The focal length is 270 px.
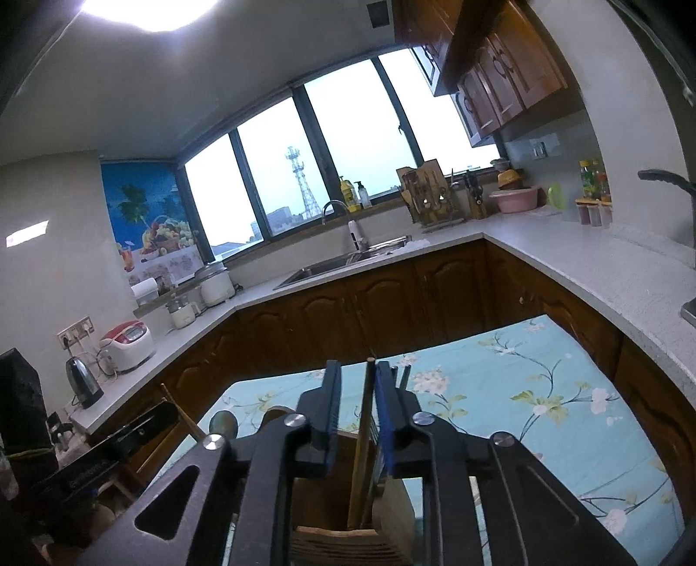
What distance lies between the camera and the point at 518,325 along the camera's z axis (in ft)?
1.513

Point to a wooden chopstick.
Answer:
(365, 426)

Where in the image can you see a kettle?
[82, 383]

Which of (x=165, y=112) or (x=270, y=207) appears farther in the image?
(x=270, y=207)

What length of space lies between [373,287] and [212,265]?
4.076 feet

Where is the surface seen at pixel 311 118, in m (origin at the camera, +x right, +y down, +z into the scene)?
(-0.320, -1.374, 1.698)

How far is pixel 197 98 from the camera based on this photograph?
124.6 cm

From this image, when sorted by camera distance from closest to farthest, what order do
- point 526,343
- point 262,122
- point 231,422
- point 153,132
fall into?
1. point 231,422
2. point 526,343
3. point 153,132
4. point 262,122

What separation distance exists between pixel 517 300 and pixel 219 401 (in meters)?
1.021

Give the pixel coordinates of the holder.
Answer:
[348, 540]

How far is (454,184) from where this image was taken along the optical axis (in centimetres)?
146.1

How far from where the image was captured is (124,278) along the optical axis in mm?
1249

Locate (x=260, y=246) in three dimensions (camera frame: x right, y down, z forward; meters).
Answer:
(-0.722, -0.405, 1.976)

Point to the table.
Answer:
(543,413)

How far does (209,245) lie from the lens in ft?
7.210

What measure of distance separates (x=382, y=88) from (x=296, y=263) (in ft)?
4.947

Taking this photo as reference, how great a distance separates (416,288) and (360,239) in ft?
1.849

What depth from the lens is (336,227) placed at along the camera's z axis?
1.793 m

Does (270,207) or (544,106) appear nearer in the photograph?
(544,106)

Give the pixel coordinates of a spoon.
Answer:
[224,424]

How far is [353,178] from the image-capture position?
5.984ft

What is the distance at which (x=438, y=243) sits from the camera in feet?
3.871
